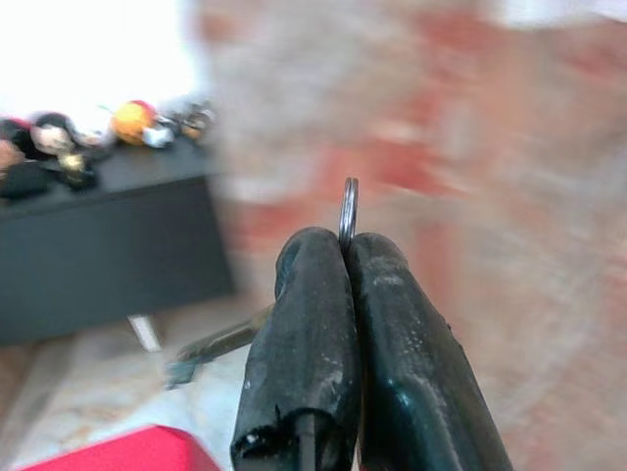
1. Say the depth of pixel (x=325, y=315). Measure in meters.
0.061 meters.
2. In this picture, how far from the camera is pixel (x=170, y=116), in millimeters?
I'd say 945 millimeters.
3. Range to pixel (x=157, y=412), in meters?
Depth: 0.938 meters.
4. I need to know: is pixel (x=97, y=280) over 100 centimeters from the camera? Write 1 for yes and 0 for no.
0
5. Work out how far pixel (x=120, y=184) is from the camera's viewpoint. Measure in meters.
The camera is 0.808 meters from pixel (x=120, y=184).
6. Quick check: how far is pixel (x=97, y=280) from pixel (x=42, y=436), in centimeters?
That's roughly 40.8 centimeters.
